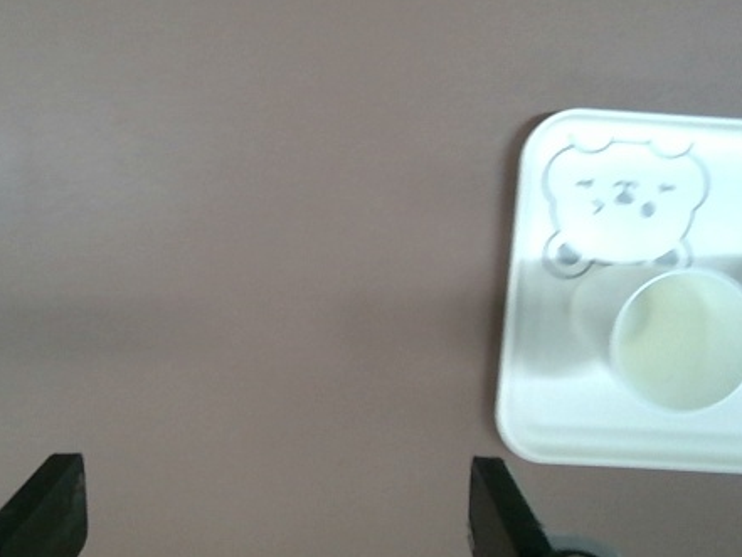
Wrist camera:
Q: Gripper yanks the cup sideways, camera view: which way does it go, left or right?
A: left
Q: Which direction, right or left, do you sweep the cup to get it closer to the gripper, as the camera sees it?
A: left
